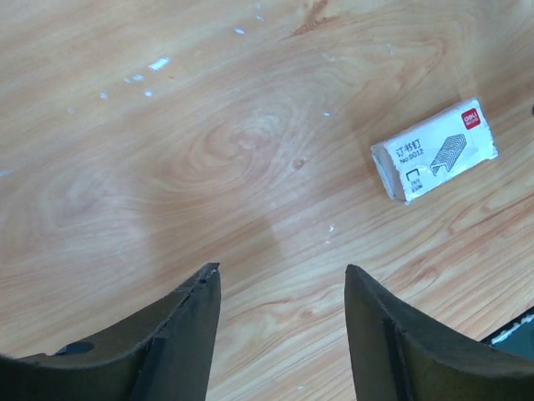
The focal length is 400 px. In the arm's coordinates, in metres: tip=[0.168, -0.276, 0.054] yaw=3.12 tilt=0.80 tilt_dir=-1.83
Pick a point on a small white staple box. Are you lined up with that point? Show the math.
Small white staple box: pixel (439, 147)
Where the gripper would land if lowered straight down: (259, 250)
Error right in the image ≈ 0.084 m
Error up in the image ≈ 0.051 m
Image right, in the arm's axes = (cos(yaw), sin(yaw)) = (cos(3.12), sin(3.12)) = (-1.000, 0.022)
Image up, in the arm's axes = (-sin(yaw), cos(yaw)) = (-0.022, -1.000)
Move = error right × image right + error up × image up = 0.084 × (-1.000, 0.022) + 0.051 × (-0.022, -1.000) = (-0.085, -0.049) m
New position = tip + move = (0.168, -0.276) + (-0.085, -0.049) = (0.083, -0.325) m
Distance to move = √((-0.085)² + (-0.049)²) = 0.098 m
Lined up (within 0.02 m)? 0.098 ≥ 0.02, so no
